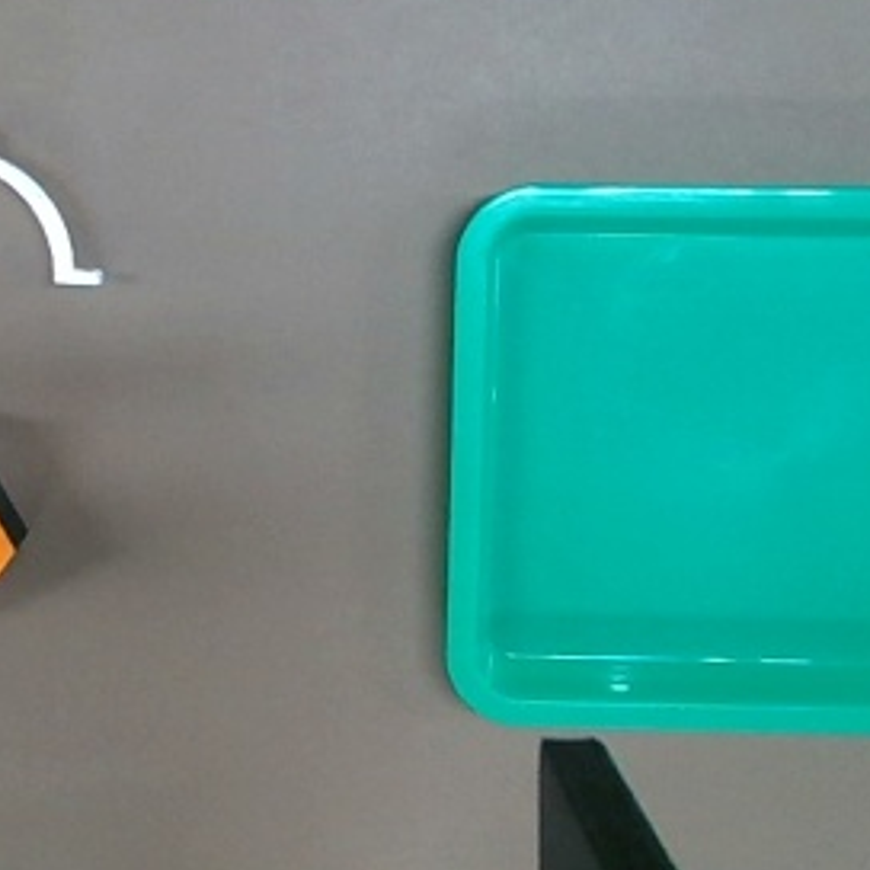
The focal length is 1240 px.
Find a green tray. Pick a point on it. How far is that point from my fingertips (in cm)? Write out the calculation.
Where the fingertips would meet: pixel (175, 766), depth: about 16.4 cm
Green tray: pixel (807, 455), depth: about 60.6 cm
Ahead = object depth - fingertip depth = 60.6 - 16.4 = 44.2 cm
Right of the fingertips: about 28.1 cm
Down from the fingertips: about 0.9 cm
Distance = sqrt(ahead^2 + right^2 + down^2) = sqrt(44.2^2 + 28.1^2 + 0.9^2) = 52.4 cm
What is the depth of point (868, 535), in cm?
61.0
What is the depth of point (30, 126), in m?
0.61
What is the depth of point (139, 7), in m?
0.60
